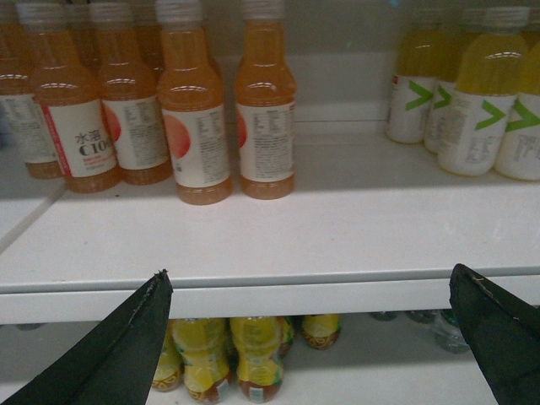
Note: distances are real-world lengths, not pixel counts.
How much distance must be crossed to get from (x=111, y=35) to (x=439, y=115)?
16.02 inches

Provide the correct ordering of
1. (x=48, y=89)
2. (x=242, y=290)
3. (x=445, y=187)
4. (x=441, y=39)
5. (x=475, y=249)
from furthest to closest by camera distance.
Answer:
(x=441, y=39)
(x=445, y=187)
(x=48, y=89)
(x=475, y=249)
(x=242, y=290)

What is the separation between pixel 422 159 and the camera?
475 millimetres

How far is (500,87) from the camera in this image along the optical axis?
0.366m

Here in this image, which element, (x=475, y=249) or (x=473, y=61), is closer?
(x=475, y=249)

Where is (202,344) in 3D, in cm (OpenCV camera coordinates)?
(-8.8, 15.6, 40.1)

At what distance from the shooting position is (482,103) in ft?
1.229

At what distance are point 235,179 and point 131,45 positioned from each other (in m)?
0.182

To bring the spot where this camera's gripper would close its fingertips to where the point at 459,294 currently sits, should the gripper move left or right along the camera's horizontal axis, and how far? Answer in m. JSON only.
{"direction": "right", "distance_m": 0.042}

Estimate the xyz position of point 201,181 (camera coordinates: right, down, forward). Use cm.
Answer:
(-8.1, -3.3, 36.2)

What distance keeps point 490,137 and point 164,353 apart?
0.484 meters

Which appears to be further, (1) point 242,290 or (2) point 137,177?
(2) point 137,177

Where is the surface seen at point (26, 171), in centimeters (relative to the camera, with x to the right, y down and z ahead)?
(-33.5, -5.5, 45.1)

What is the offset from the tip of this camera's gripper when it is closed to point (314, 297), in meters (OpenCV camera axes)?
(0.022, 0.048, 0.184)

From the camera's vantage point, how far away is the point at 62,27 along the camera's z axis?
33.2 centimetres

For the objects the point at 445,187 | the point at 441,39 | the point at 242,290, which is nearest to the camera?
the point at 242,290

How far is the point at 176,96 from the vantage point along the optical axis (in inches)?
12.64

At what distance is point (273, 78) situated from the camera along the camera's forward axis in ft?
1.084

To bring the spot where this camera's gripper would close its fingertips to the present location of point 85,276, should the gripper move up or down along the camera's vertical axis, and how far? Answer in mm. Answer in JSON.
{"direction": "down", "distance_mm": 31}

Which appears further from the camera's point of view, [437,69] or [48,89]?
[437,69]

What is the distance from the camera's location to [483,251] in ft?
0.991

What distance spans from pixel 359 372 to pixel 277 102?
412mm

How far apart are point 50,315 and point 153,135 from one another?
216 mm

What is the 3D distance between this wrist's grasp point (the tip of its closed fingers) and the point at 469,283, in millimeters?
44

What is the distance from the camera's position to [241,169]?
1.256 ft

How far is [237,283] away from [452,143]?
314 millimetres

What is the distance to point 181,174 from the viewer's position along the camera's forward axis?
0.362 metres
